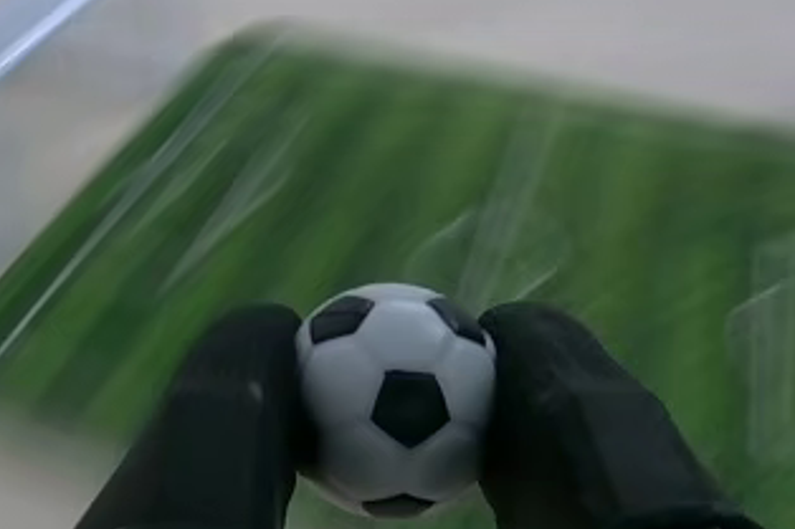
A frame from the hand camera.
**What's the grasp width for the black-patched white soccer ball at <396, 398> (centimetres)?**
About 1.6 centimetres across.

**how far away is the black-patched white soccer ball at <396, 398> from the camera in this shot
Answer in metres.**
Roughly 0.086 metres.

